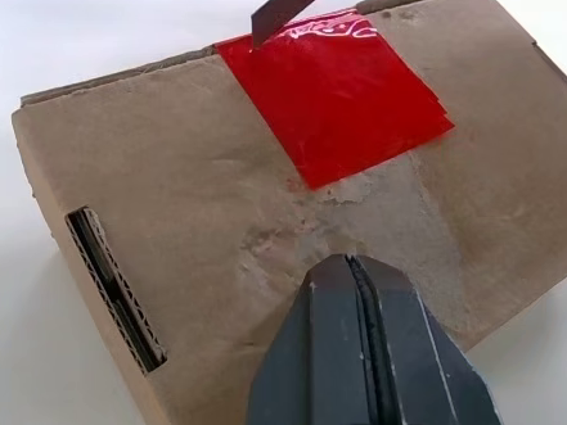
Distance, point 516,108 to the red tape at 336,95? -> I get 52 millimeters.
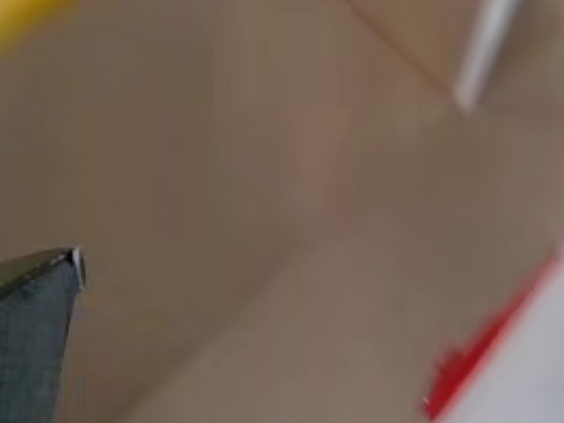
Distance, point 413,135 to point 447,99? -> I get 18 millimeters.
